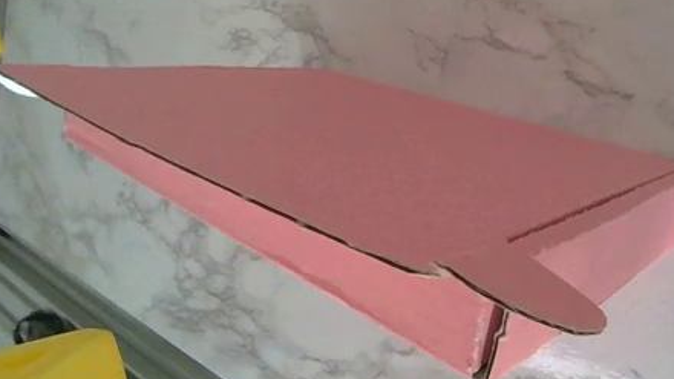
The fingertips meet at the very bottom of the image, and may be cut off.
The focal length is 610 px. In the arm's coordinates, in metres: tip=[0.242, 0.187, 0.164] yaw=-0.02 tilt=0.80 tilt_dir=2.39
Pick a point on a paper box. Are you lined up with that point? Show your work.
Paper box: at (480, 232)
Going straight down, the gripper lands at: (497, 333)
Gap right in the image ≈ -0.003 m
Gap up in the image ≈ 0.018 m
Image right, in the arm's axes = (cos(yaw), sin(yaw)) = (cos(-0.02), sin(-0.02)) = (1.000, -0.020)
Image up, in the arm's axes = (-sin(yaw), cos(yaw)) = (0.020, 1.000)
Move = gap right · image right + gap up · image up = -0.003 · (1.000, -0.020) + 0.018 · (0.020, 1.000) = (-0.003, 0.018) m
Goal = tip + move = (0.242, 0.187) + (-0.003, 0.018) = (0.239, 0.205) m
Length of the move = √((-0.003)² + 0.018²) = 0.018 m
Lined up (within 0.02 m)? 0.018 < 0.02, so yes
